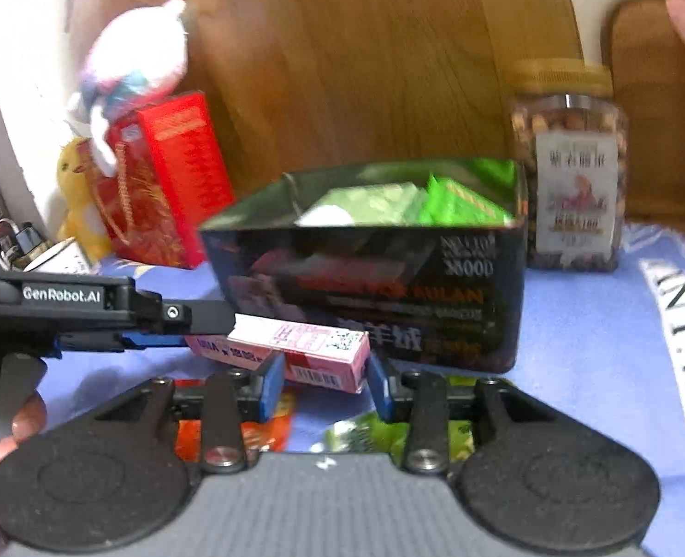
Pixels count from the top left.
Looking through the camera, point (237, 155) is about 42.0 centimeters away.
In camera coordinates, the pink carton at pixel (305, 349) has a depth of 14.1 centimeters.
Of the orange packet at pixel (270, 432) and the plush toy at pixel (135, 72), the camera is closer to the orange packet.
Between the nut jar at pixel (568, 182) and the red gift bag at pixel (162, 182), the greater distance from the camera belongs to the red gift bag.
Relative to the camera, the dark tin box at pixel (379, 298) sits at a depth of 17.4 centimeters.
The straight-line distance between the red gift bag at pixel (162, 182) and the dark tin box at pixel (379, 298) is 28.0 centimeters.
